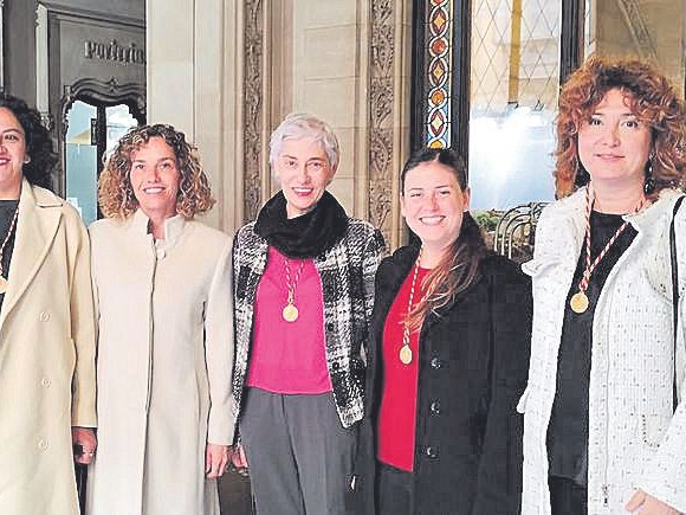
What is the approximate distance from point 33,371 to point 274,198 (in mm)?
942

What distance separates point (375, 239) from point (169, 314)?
694mm

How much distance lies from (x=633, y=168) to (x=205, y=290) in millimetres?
1409

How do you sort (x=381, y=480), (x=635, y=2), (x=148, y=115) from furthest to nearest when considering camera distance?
(x=148, y=115)
(x=635, y=2)
(x=381, y=480)

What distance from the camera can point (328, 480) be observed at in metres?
3.12

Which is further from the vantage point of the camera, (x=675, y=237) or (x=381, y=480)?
(x=381, y=480)

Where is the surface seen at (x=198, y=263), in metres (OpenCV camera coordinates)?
(-0.47, 0.02, 3.21)

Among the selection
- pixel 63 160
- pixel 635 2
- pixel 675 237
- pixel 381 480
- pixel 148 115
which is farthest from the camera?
pixel 63 160

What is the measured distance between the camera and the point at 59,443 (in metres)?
3.08

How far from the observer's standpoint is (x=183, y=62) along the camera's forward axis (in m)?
6.77

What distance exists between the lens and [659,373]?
236 centimetres

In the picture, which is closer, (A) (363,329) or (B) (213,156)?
(A) (363,329)

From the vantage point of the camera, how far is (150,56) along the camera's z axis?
694cm

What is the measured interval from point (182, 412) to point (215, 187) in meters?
3.62

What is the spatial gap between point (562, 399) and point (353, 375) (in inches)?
31.2

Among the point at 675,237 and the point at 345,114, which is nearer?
the point at 675,237

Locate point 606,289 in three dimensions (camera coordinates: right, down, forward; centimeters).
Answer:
(62, 8, 242)

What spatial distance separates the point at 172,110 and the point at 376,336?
435 centimetres

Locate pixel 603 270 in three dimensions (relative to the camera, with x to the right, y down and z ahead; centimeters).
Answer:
(62, 3, 246)

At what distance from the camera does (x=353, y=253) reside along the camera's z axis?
3139mm

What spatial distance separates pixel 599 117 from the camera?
2477 millimetres

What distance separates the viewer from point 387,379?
9.31 feet

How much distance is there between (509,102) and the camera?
6.19 metres
